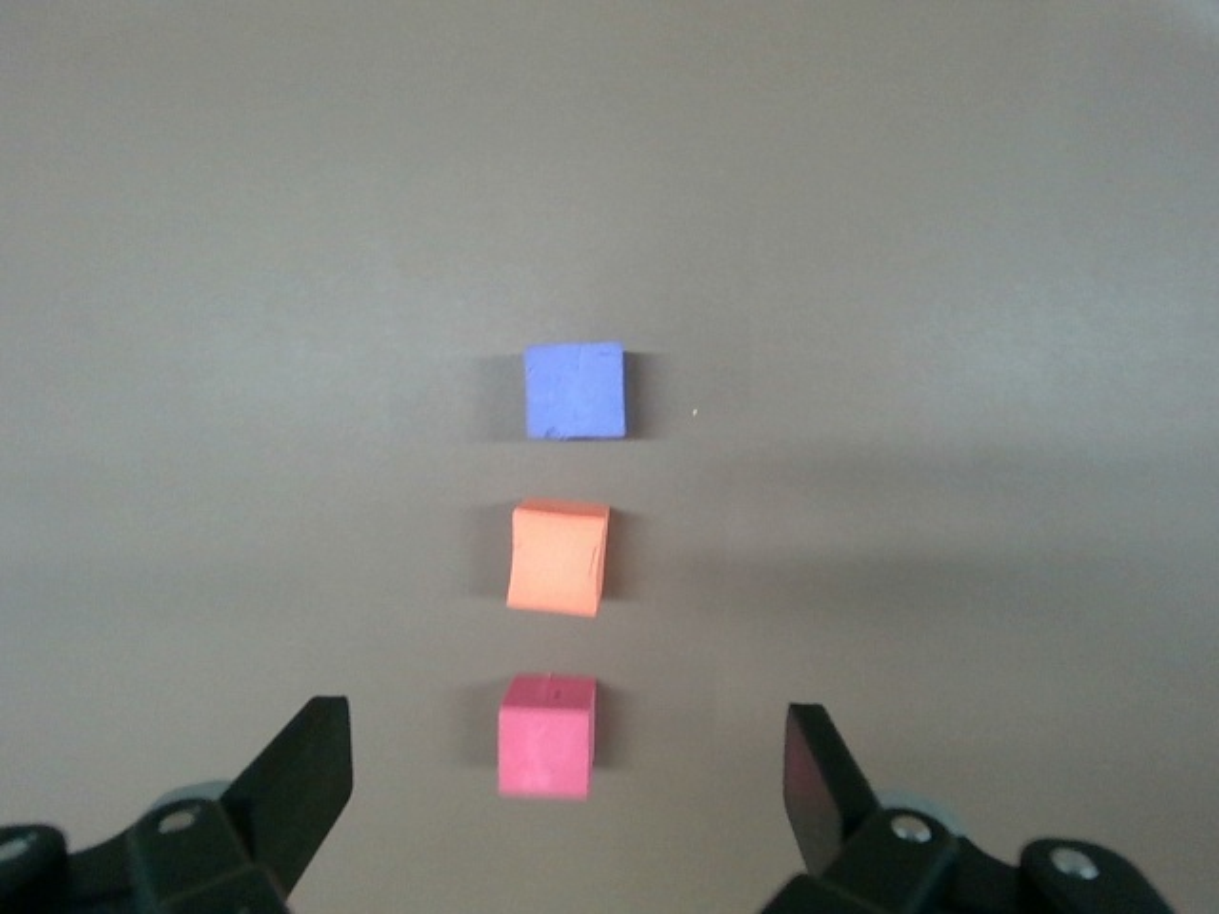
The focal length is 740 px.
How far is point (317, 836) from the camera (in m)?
0.133
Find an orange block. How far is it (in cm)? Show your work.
Pixel: (557, 534)
Edges: (513, 552), (602, 560)
Apparent size = sqrt((602 - 513)**2 + (560 - 552)**2) = 89 px
Physical size ~ 5.9 cm
Distance = focal length * physical size / apparent size = 740 * 5.9 / 89 = 49.1 cm
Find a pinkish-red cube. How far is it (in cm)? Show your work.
Pixel: (547, 713)
Edges: (544, 796), (548, 674)
Apparent size = sqrt((548 - 544)**2 + (796 - 674)**2) = 122 px
Physical size ~ 8.2 cm
Distance = focal length * physical size / apparent size = 740 * 8.2 / 122 = 49.7 cm
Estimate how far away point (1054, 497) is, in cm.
51.6
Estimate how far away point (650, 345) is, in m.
0.518
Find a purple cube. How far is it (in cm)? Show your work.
Pixel: (574, 379)
Edges: (527, 392), (624, 389)
Apparent size = sqrt((624 - 527)**2 + (392 - 389)**2) = 97 px
Physical size ~ 6.1 cm
Distance = focal length * physical size / apparent size = 740 * 6.1 / 97 = 46.5 cm
